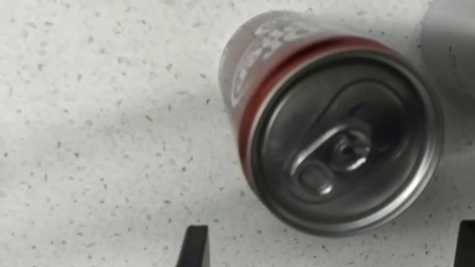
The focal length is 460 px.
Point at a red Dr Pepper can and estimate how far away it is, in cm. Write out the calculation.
Position in the image: (333, 107)
Edge pixels: (284, 221), (359, 35)
Apparent size = sqrt((359 - 284)**2 + (221 - 35)**2) = 201 px
Actual size ~ 5.4 cm
Distance from the camera = focal length * actual size / apparent size = 460 * 5.4 / 201 = 12.4 cm
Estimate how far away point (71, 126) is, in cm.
21.5
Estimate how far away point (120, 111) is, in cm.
21.5
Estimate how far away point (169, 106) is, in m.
0.217
